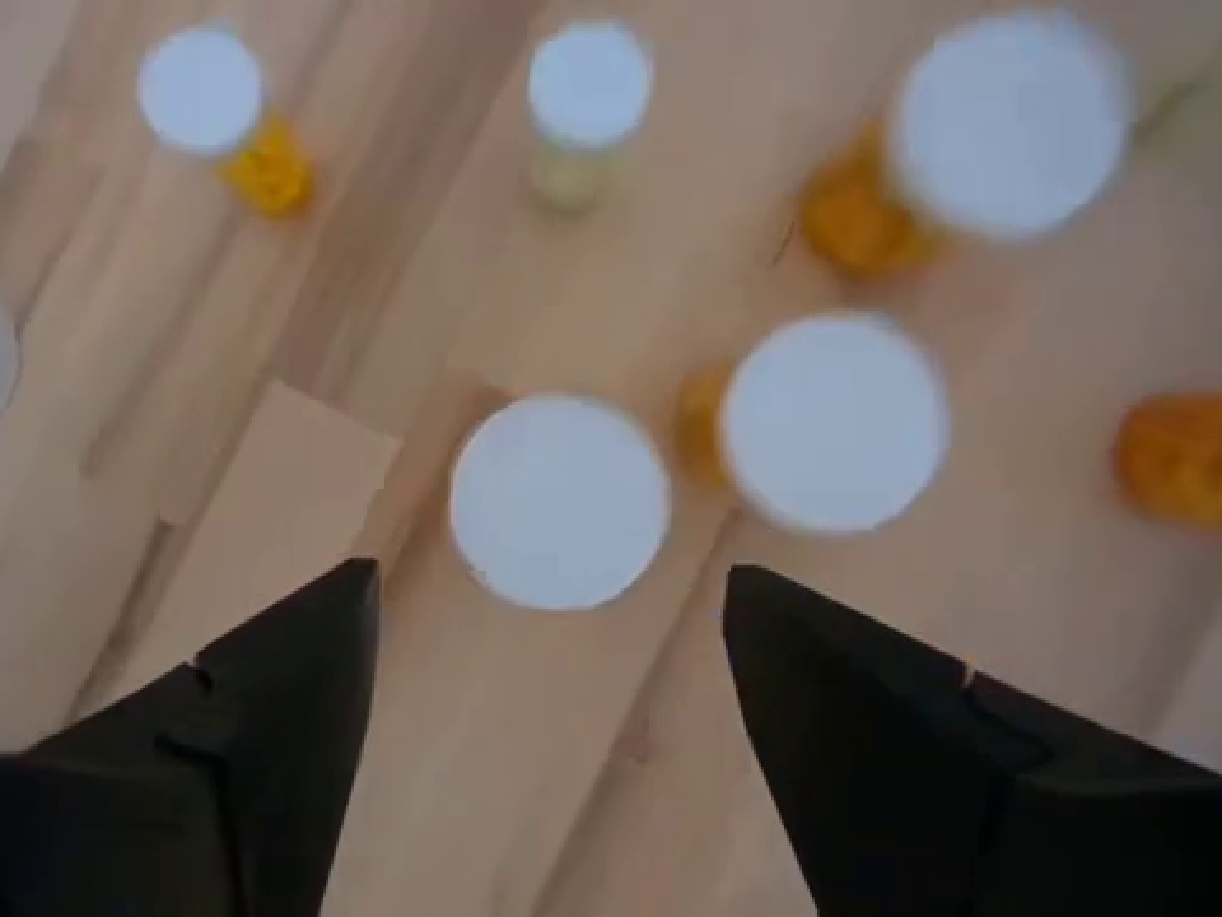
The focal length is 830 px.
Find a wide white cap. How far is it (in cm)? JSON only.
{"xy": [1009, 128], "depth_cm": 16.4}
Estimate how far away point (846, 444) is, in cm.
16.8
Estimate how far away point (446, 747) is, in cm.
24.1
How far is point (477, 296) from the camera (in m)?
0.234
